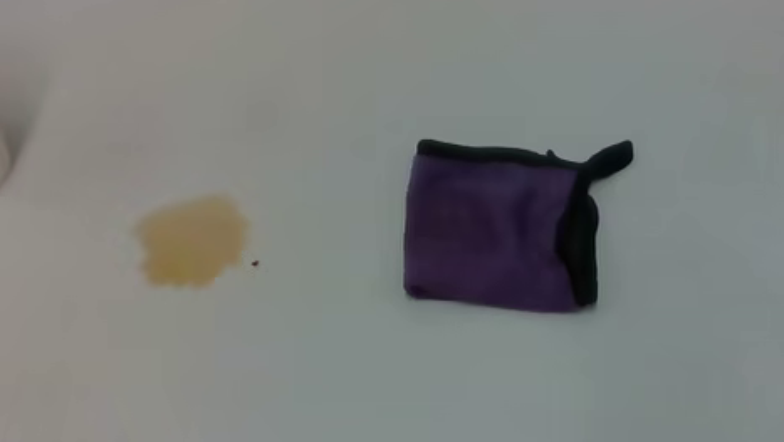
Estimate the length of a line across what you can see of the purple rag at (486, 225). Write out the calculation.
Physical span ≈ 11.3 cm
Opposite edges: (407, 225), (596, 227)
Apparent span = √((596 − 407)² + (227 − 225)²) = 189 px
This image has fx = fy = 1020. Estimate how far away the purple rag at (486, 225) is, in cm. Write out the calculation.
Distance from the camera = focal length × physical span / apparent span = 1020 × 11.3 / 189 = 61.0 cm
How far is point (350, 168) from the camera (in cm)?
63.5
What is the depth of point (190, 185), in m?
0.626
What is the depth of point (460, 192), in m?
0.615
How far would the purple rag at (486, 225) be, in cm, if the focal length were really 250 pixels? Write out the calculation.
Distance from the camera = focal length × physical span / apparent span = 250 × 11.3 / 189 = 14.9 cm
